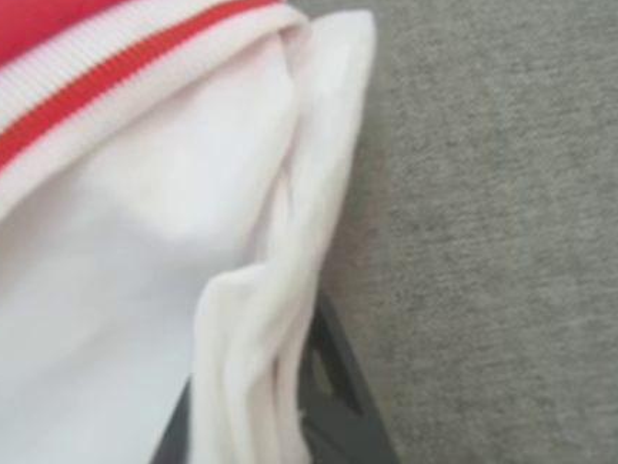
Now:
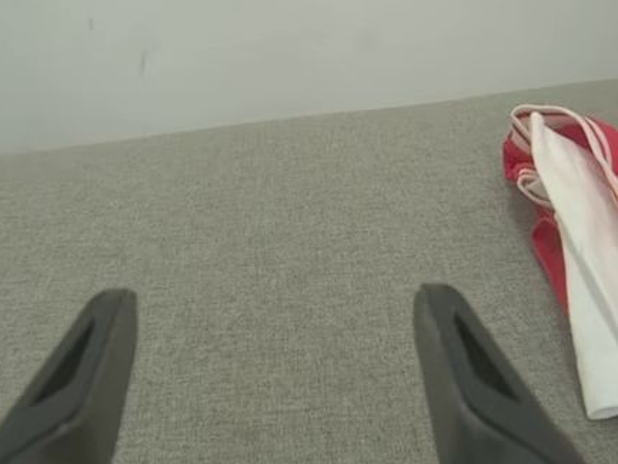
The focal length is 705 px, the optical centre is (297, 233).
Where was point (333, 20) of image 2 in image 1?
out of view
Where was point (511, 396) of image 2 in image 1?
on the gripper
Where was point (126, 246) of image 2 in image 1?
out of view
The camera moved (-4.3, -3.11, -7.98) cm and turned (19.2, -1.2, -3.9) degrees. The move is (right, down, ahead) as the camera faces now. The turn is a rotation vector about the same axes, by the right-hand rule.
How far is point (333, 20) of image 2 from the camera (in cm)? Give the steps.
Same point in image 1: out of view, so can't triangulate
Depth ≈ 54.5 cm
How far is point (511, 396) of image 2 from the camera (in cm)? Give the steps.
Same point in image 1: it moves with the camera, so can't triangulate
Depth ≈ 8.8 cm
